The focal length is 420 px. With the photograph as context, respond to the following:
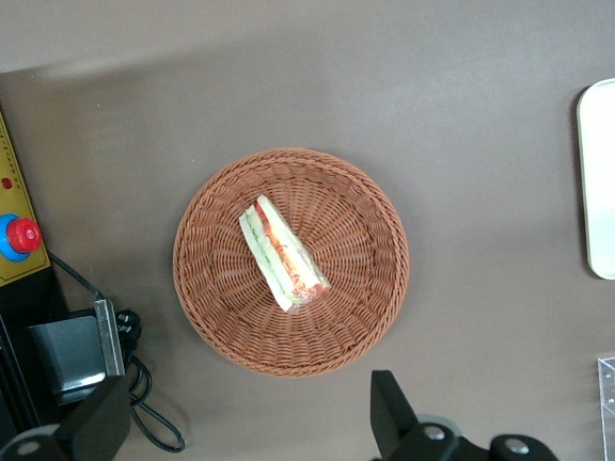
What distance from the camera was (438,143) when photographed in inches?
21.31

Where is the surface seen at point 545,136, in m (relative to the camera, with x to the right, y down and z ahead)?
(0.310, -0.123, 0.539)

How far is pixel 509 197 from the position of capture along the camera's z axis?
1.813 ft

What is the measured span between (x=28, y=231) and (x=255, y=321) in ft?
1.00

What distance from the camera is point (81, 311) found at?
54.2 cm

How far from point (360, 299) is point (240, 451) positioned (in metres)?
0.30

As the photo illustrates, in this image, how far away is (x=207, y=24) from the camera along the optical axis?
1.699 ft

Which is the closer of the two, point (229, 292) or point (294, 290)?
point (294, 290)

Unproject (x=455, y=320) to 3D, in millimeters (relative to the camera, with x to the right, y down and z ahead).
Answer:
(209, 127, 581)

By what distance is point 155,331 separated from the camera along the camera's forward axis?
58.5 cm

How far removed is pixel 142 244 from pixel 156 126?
0.16 metres

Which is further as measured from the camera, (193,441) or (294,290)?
(193,441)

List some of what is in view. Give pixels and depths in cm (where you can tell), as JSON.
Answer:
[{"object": "yellow control box", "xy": [3, 218], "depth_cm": 48.3}, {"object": "sandwich", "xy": [282, 256], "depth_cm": 46.5}, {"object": "round reddish-brown basket", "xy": [219, 305], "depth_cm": 56.0}, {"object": "black cable", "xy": [161, 420]}]

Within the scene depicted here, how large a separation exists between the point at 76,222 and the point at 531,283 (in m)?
0.63

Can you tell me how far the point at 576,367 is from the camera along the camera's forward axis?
0.59 metres

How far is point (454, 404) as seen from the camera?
602 mm

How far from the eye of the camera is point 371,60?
0.53 meters

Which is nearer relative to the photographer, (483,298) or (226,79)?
(226,79)
